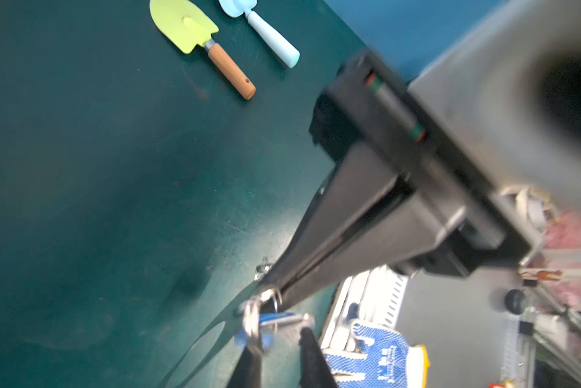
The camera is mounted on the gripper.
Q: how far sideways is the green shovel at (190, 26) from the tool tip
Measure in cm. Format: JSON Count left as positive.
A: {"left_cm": 12.6}
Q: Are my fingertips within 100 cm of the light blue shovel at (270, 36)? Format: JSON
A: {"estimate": true}
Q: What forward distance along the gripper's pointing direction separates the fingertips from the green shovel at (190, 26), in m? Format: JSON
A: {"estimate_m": 0.335}
